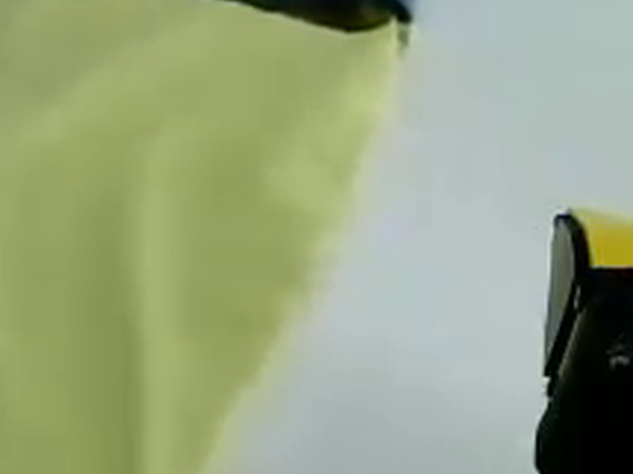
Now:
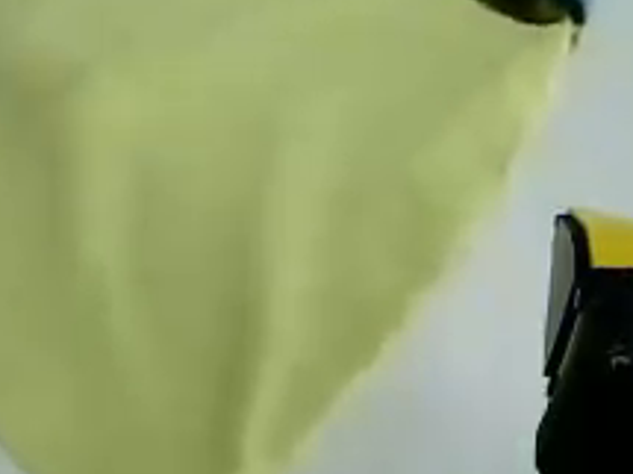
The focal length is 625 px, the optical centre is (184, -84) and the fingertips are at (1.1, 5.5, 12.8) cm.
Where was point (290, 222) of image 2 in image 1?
[150, 256]
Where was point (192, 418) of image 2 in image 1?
[96, 454]
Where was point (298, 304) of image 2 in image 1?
[171, 331]
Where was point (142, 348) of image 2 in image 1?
[34, 394]
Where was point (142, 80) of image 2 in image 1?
out of view
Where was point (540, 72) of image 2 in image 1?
[373, 77]
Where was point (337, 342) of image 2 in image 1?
[215, 364]
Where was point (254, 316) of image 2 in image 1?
[136, 347]
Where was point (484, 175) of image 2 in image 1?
[329, 185]
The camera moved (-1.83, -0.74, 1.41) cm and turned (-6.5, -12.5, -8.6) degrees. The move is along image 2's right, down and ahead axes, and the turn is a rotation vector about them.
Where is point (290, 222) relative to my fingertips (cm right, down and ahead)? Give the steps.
Match in image 1: (150, 256)
Lens distortion: too large to triangulate
Estimated depth ≈ 17.6 cm
Right of the camera ≈ 3.3 cm
Down from the camera ≈ 9.5 cm
From the fingertips = (right, down, depth) - fingertips = (3.3, 9.5, 17.6) - (1.1, 5.5, 12.8) = (2.2, 4.0, 4.8) cm
Between the fingers? no
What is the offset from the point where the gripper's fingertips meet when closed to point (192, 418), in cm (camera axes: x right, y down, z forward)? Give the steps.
Match in image 1: (96, 454)
Lens distortion: too large to triangulate
Estimated depth ≈ 13.2 cm
Right of the camera ≈ 0.2 cm
Down from the camera ≈ 14.0 cm
From the fingertips = (right, down, depth) - fingertips = (0.2, 14.0, 13.2) - (1.1, 5.5, 12.8) = (-0.9, 8.5, 0.4) cm
Between the fingers? no
